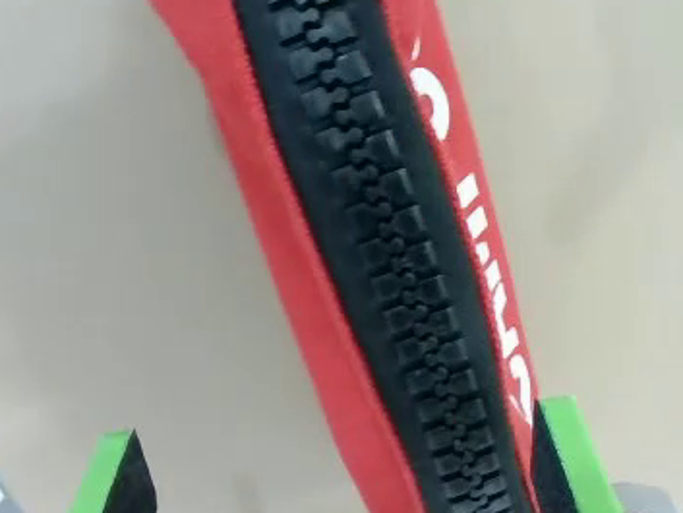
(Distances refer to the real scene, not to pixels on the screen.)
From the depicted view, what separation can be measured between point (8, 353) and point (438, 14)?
0.643 feet

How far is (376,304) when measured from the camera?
14.1 cm

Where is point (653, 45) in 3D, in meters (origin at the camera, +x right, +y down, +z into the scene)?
(0.116, -0.076, 0.233)

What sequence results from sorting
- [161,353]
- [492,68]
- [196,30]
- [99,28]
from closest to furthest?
[196,30] < [99,28] < [492,68] < [161,353]

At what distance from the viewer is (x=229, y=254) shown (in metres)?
0.240

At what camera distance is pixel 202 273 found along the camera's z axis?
0.242m

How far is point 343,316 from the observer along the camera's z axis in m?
0.145

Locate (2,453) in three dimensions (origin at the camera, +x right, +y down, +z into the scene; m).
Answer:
(-0.137, 0.082, 0.257)

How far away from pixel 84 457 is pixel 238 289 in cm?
9.8

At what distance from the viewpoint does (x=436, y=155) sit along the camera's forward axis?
0.135 m

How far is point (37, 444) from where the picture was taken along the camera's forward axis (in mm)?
258

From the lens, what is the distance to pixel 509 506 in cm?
17.0

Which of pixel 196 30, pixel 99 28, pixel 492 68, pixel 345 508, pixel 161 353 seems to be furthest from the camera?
pixel 345 508

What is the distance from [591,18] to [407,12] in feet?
0.412

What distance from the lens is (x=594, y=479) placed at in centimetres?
10.4

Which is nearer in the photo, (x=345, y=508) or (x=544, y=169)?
(x=544, y=169)

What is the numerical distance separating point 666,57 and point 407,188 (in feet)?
0.530

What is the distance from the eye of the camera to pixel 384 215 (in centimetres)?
13.4

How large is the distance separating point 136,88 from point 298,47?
0.109 metres

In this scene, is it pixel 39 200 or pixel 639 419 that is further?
pixel 639 419

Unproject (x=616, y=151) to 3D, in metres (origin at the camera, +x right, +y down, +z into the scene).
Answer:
(0.102, -0.038, 0.246)

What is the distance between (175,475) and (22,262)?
0.347ft

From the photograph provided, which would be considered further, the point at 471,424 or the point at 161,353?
the point at 161,353
